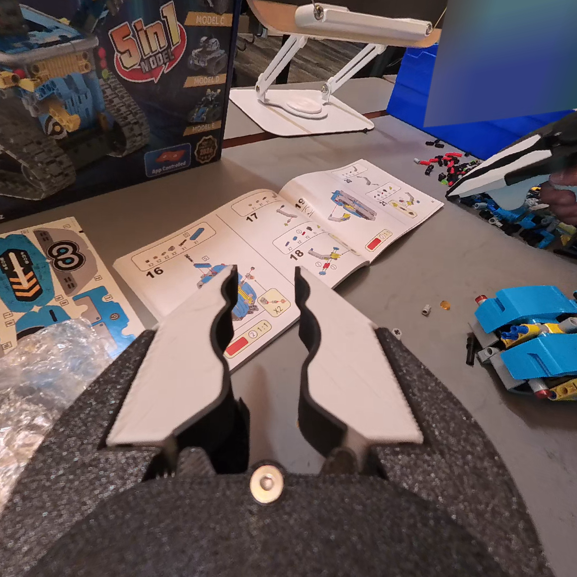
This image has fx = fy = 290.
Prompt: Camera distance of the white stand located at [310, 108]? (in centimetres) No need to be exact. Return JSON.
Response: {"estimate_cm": 49}

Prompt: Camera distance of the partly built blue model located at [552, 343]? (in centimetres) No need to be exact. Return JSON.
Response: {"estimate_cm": 19}

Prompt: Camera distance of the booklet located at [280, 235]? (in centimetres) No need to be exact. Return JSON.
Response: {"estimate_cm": 26}

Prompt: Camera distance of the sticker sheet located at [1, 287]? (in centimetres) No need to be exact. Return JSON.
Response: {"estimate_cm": 18}

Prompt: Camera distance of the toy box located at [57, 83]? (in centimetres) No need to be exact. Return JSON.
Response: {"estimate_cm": 19}

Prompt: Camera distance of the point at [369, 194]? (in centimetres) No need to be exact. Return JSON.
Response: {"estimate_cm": 36}

